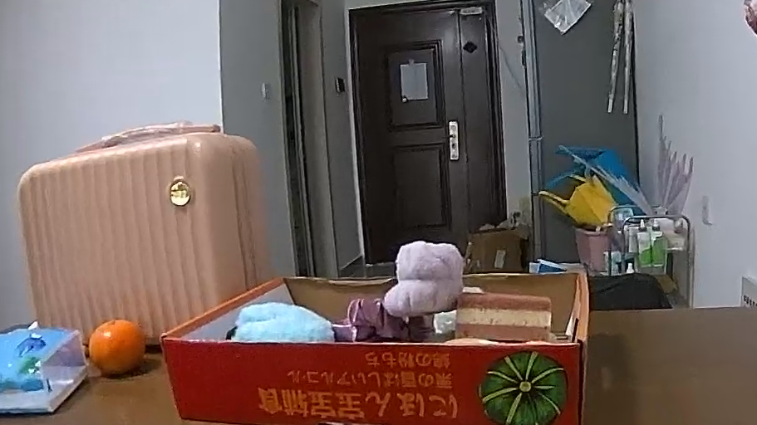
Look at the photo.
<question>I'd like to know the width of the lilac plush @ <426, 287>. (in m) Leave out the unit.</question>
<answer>0.047</answer>
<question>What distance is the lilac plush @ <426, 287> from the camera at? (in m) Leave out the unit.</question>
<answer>0.441</answer>
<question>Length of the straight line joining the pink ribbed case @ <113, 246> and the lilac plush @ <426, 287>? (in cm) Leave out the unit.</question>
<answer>40.4</answer>
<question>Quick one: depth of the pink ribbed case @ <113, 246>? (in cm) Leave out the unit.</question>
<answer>60.7</answer>
